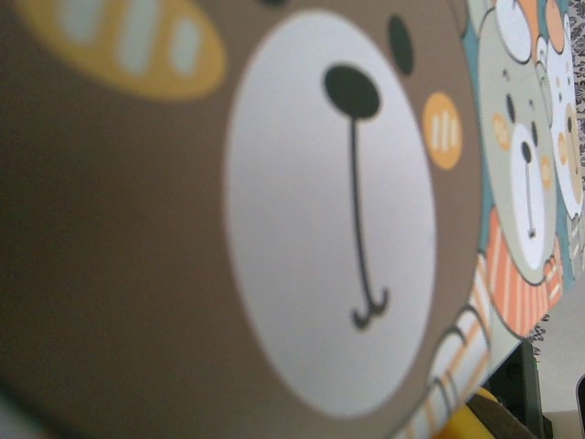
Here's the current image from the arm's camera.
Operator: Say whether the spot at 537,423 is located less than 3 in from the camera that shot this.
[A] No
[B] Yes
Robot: A
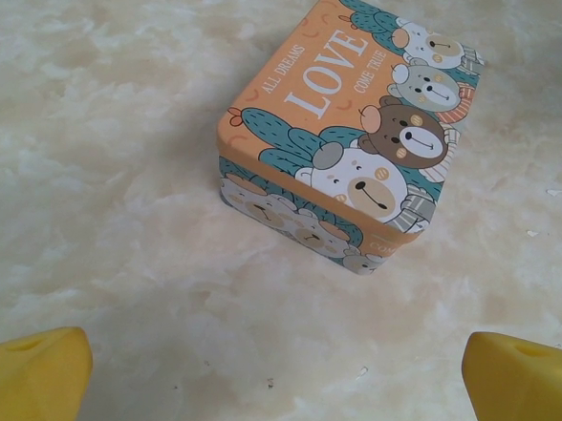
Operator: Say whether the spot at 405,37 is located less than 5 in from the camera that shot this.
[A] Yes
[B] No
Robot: B
